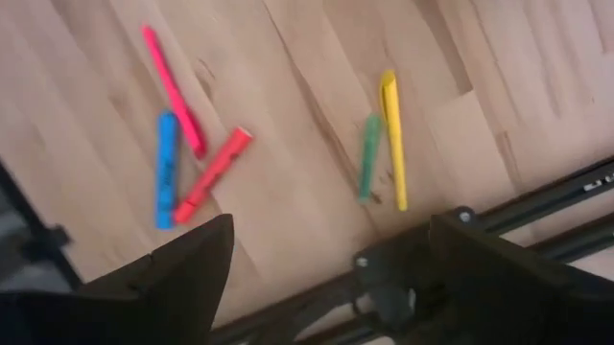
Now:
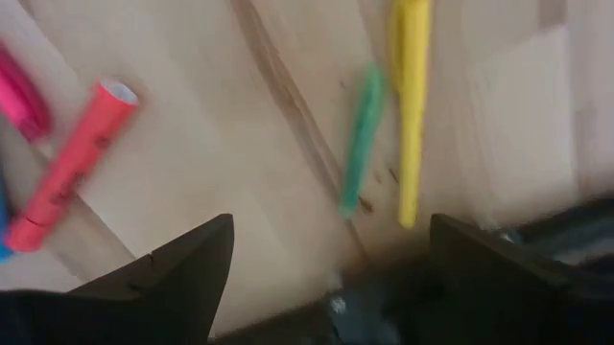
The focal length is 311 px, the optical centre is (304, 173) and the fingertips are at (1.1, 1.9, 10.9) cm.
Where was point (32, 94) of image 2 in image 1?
[201, 135]
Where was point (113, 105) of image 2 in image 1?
[243, 137]
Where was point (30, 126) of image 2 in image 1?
[199, 151]
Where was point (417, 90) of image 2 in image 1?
[396, 125]
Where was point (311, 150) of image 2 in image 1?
[341, 163]
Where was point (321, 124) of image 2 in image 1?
[346, 147]
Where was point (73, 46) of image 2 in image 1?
[224, 111]
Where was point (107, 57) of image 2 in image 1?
[240, 116]
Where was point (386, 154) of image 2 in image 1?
[385, 166]
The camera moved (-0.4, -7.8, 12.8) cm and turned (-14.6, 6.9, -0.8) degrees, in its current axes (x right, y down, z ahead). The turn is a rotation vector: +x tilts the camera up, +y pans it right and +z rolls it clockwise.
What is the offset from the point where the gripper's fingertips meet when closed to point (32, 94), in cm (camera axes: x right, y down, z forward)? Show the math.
Same point in image 1: (201, 135)
Lens distortion: small
Without the rotation = (201, 135) rotated by (14.6, -6.9, 0.8) degrees = (149, 44)
Shift in x = 149 - 32 = 117 px
Pixels from centre = 149 - 304 = -155 px
Depth = (focal length * move right - pixels from centre * move ahead) / shift = (311 * (-0.4) - (-155) * 12.8) / 117 = (-124.4 - (-1984)) / 117 = 1859.6 / 117 = 15.9 cm
Right of the camera ≈ -14.1 cm
Down from the camera ≈ -4.1 cm
Offset = (right, down, depth) - fingertips = (-14.1, -4.1, 15.9) - (1.1, 1.9, 10.9) = (-15.2, -6.0, 5.0) cm
Is that point where the fingertips would close? no
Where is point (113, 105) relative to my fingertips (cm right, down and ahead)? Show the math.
Same point in image 1: (243, 137)
Lens distortion: small
Without the rotation = (243, 137) rotated by (14.6, -6.9, 0.8) degrees = (198, 48)
Shift in x = 198 - 113 = 85 px
Pixels from centre = 198 - 304 = -106 px
Depth = (focal length * move right - pixels from centre * move ahead) / shift = (311 * (-0.4) - (-106) * 12.8) / 85 = (-124.4 - (-1356.8)) / 85 = 1232.4 / 85 = 14.5 cm
Right of the camera = (x - centre x) * depth / focal length = (113 - 304) * 14.5 / 311 = -8.9 cm
Down from the camera = (y - centre y) * depth / focal length = (105 - 173) * 14.5 / 311 = -3.2 cm
Offset = (right, down, depth) - fingertips = (-8.9, -3.2, 14.5) - (1.1, 1.9, 10.9) = (-10.0, -5.1, 3.6) cm
Is that point where the fingertips would close? no
